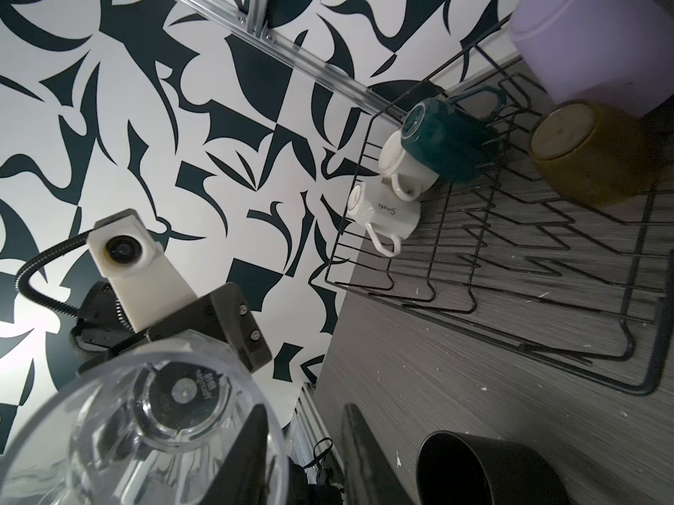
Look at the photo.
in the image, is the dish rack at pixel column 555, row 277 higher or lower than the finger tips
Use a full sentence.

In the image, the dish rack at pixel column 555, row 277 appears higher than the finger tips.

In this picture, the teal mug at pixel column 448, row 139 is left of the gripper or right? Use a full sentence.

For alignment with the teal mug at pixel column 448, row 139, the direction of travel is right.

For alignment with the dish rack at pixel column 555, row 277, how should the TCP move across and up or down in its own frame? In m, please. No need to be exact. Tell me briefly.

Move 0.25 metres right and 0.07 metres down.

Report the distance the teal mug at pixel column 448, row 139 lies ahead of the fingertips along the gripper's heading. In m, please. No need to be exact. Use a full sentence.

Along the gripper's pointing direction, the teal mug at pixel column 448, row 139 lies ahead of the fingertips by 0.33 metres.

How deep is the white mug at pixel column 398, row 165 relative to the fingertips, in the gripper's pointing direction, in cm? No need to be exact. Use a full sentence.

Moving straight along its axis, the tool tip reaches the level of the white mug at pixel column 398, row 165 after 41 centimetres.

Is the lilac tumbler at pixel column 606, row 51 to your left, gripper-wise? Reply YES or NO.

NO

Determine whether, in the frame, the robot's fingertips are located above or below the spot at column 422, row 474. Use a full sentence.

The robot's fingertips appear above the spot at column 422, row 474 in the frame.

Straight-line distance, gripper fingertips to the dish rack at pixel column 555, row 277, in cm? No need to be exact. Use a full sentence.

Measured from the fingertips, the dish rack at pixel column 555, row 277 is 33 centimetres away.

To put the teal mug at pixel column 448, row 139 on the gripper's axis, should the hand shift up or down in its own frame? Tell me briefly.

Go up.

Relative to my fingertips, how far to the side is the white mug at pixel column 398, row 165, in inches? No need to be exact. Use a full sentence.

The side offset from the fingertips to the white mug at pixel column 398, row 165 works out to 5 inches right.

